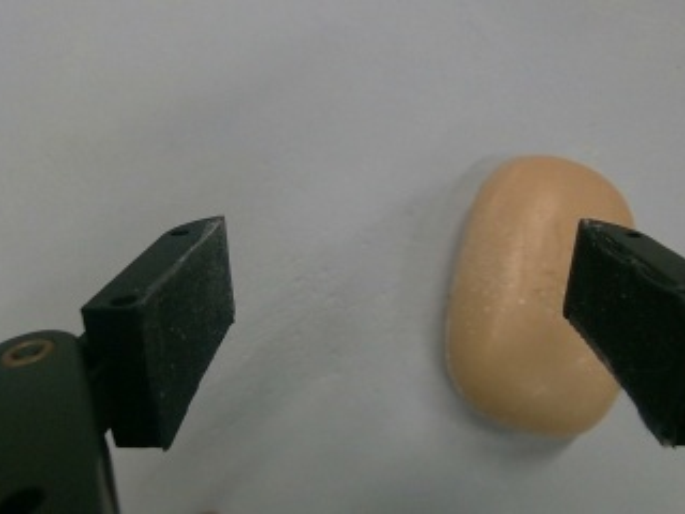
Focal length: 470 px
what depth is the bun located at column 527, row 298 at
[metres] Around 0.133 metres.
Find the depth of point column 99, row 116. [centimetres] Around 17.3 centimetres.
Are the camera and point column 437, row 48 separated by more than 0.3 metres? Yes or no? No.
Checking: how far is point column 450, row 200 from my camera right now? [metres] Around 0.170 metres.
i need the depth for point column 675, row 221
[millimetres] Around 173 millimetres.
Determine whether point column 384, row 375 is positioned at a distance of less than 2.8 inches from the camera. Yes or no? No.
